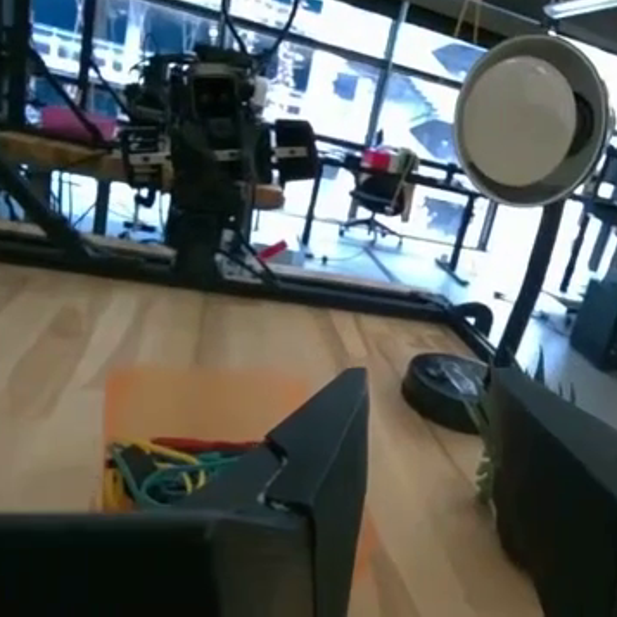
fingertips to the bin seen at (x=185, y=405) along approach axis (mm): 307
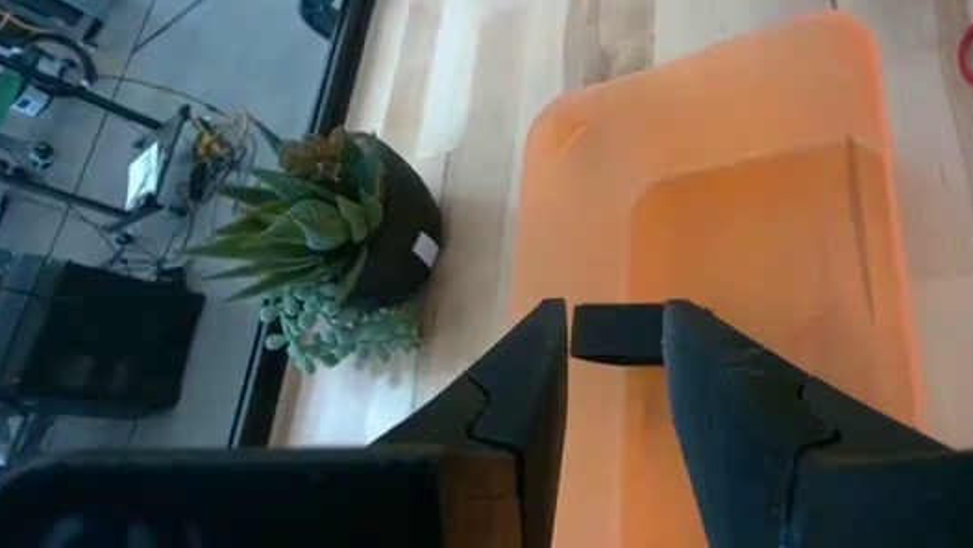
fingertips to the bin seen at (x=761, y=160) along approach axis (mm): 144
